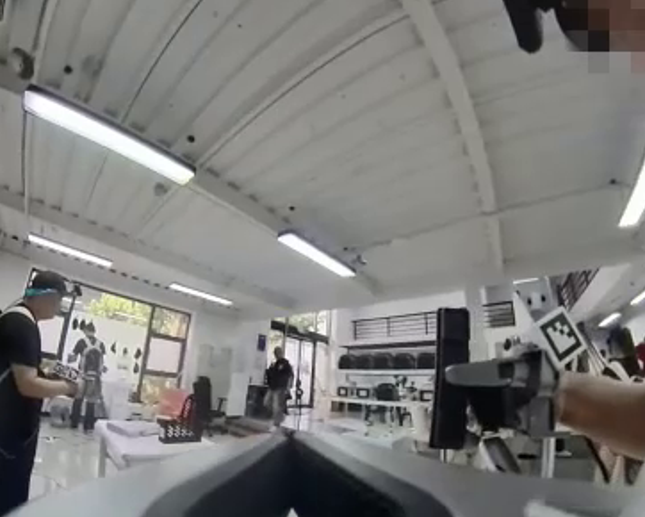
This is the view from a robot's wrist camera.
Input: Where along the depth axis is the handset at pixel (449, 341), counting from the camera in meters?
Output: ~0.34 metres
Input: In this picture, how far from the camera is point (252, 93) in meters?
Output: ~1.64 metres
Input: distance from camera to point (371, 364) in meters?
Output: ~3.72 metres
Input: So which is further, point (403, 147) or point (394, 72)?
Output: point (403, 147)
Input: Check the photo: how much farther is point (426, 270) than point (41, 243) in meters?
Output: ~1.63 metres
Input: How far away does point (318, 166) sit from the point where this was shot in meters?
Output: ~2.27 metres
